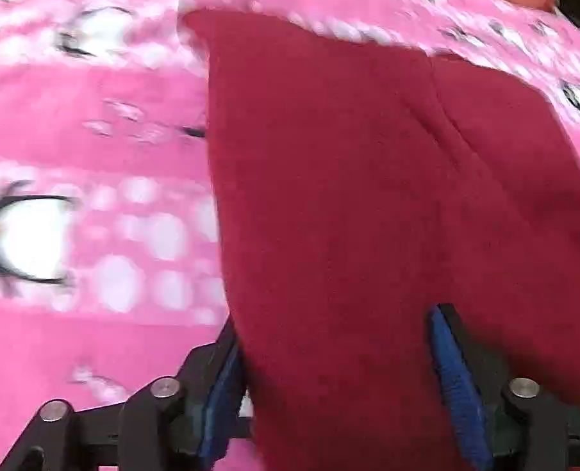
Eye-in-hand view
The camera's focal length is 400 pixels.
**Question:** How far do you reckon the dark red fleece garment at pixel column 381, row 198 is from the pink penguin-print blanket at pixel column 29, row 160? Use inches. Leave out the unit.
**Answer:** 6.3

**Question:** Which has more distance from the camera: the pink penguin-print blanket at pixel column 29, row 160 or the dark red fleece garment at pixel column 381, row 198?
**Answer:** pink penguin-print blanket

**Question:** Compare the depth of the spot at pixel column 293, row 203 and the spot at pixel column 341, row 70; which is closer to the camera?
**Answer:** spot at pixel column 293, row 203

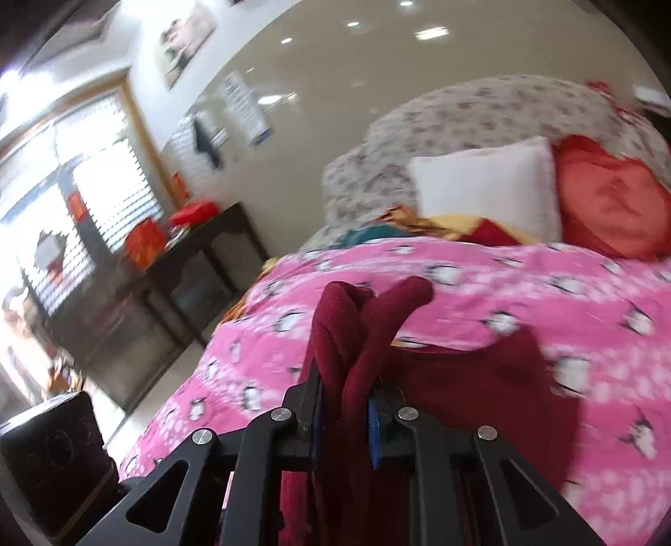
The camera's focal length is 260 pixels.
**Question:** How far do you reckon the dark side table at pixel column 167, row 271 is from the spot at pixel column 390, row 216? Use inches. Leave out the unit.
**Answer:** 50.9

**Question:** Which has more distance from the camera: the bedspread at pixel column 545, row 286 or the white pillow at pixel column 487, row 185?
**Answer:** white pillow

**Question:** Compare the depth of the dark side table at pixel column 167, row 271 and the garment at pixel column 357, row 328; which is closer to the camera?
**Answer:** garment

